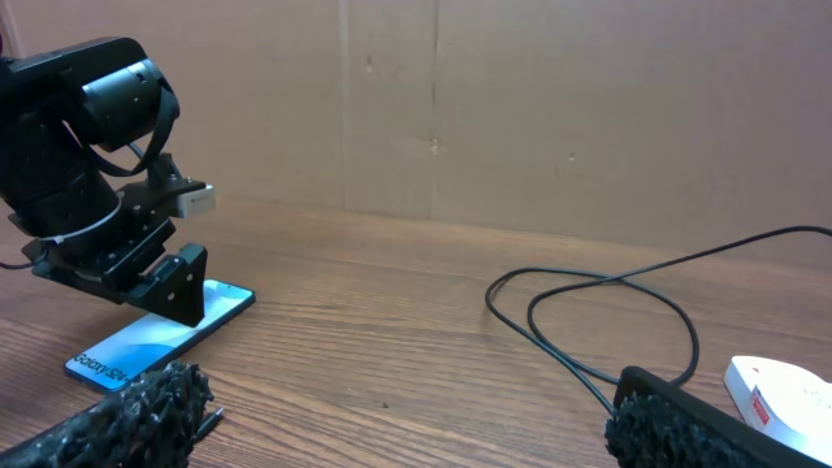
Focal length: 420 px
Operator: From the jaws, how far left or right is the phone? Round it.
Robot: 0.24 m left
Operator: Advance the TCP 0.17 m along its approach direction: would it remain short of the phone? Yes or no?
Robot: yes
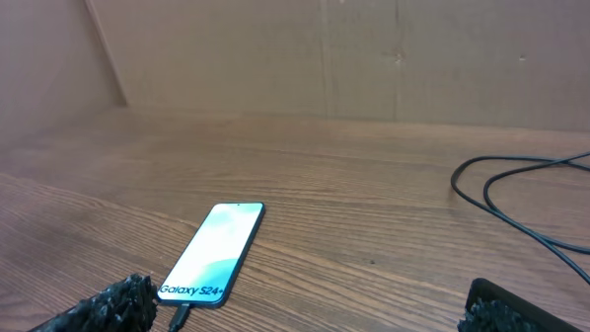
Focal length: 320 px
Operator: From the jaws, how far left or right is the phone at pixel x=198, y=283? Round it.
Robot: 0.12 m left
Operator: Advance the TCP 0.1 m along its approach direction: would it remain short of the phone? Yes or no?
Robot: yes
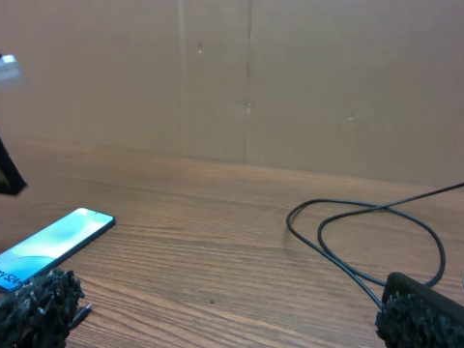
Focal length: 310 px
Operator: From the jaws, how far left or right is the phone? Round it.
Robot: 0.24 m left
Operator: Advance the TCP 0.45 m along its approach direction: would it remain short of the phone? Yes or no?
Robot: no
